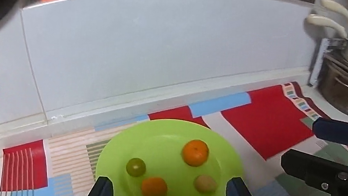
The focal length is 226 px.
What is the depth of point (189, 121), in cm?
43.6
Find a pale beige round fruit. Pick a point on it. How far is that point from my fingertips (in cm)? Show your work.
Where the fingertips would meet: at (169, 182), depth ≈ 13.1 cm
Pale beige round fruit: at (206, 183), depth ≈ 29.6 cm
Forward = object depth - fingertip depth = 29.6 - 13.1 = 16.5 cm
Right of the fingertips ≈ 4.9 cm
Down from the fingertips ≈ 4.7 cm
Straight-line distance = √(forward² + right² + down²) = √(16.5² + 4.9² + 4.7²) = 17.8 cm
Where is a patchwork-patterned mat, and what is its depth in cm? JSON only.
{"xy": [268, 124], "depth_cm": 44.1}
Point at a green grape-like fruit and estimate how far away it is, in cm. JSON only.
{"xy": [135, 167], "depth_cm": 31.6}
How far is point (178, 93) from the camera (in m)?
0.44
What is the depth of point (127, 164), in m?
0.32
